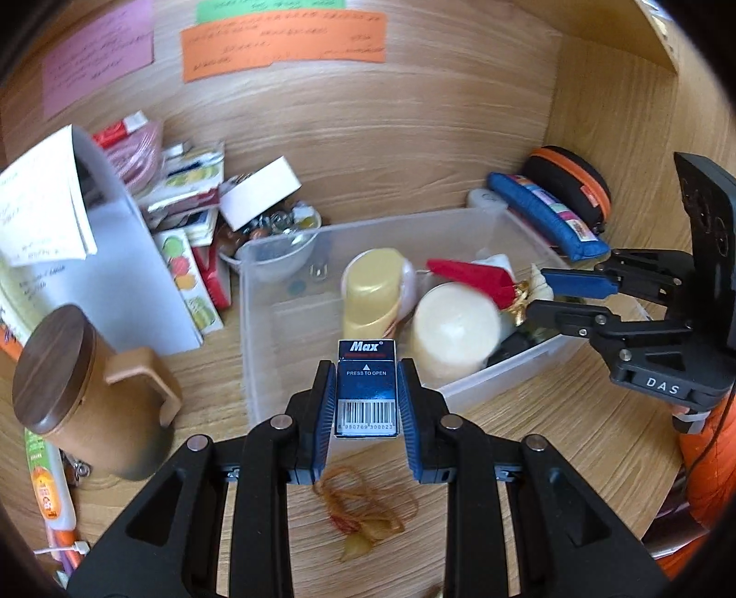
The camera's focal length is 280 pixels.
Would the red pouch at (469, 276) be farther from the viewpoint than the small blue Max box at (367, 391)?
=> yes
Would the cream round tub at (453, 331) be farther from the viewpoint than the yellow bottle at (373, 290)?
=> yes
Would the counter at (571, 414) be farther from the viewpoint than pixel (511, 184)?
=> no
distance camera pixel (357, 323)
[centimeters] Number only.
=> 14.9
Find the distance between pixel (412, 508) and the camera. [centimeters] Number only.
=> 14.5
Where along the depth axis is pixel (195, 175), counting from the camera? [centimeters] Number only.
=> 16.9
